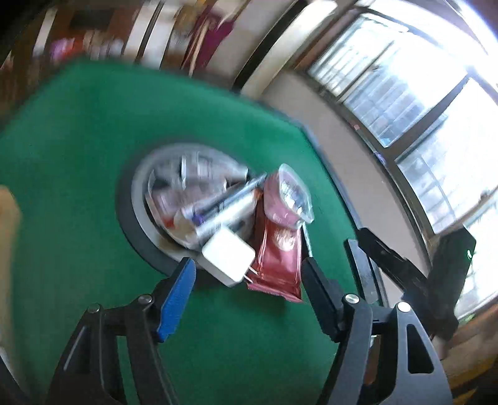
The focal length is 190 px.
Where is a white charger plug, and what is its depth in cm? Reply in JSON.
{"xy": [227, 256], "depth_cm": 19.1}
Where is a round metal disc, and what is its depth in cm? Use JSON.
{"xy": [136, 199], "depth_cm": 19.4}
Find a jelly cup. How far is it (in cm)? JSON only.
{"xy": [292, 193], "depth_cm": 26.9}
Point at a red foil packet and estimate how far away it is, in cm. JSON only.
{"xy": [278, 249], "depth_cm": 23.6}
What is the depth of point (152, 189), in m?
0.211
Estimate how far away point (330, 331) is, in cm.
6.6
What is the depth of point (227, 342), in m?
0.164
